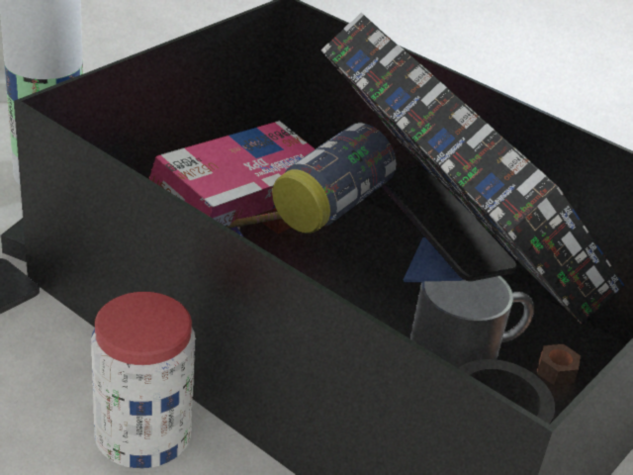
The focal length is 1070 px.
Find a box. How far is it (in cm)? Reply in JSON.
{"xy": [477, 167], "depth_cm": 85.9}
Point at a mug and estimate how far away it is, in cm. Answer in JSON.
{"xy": [462, 332], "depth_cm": 103.6}
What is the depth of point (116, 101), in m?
1.134
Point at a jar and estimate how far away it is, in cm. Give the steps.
Position in the image: (142, 379)
Edges: (142, 292), (142, 467)
Size in the image = 467 - 292 = 175 px
Actual size ~ 15.8 cm
Distance = focal length * actual size / size in the image = 1070 * 15.8 / 175 = 96.6 cm
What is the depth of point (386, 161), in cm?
103.8
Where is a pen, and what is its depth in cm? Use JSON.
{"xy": [254, 220], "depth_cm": 113.7}
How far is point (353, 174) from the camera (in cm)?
100.5
